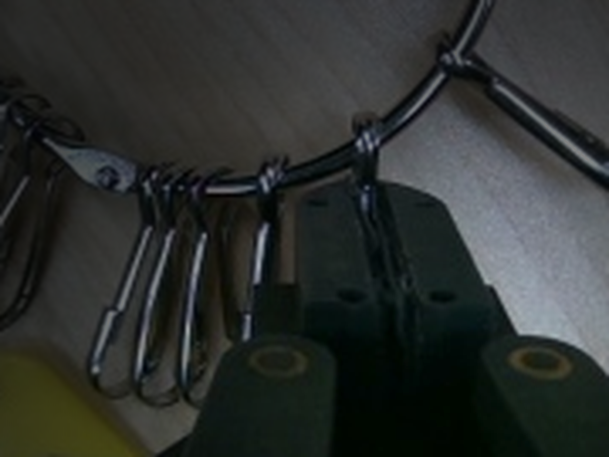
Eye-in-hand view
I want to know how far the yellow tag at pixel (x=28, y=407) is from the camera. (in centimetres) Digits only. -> 12.0
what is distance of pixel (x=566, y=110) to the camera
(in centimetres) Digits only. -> 11.6
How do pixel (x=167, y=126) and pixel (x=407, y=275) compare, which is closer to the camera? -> pixel (x=407, y=275)
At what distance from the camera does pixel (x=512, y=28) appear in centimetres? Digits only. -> 11.4
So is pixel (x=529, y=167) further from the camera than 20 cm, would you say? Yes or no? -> no
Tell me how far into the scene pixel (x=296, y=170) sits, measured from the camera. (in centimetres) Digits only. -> 11.5
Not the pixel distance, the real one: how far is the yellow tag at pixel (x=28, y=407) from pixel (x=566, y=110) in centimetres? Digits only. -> 9.9
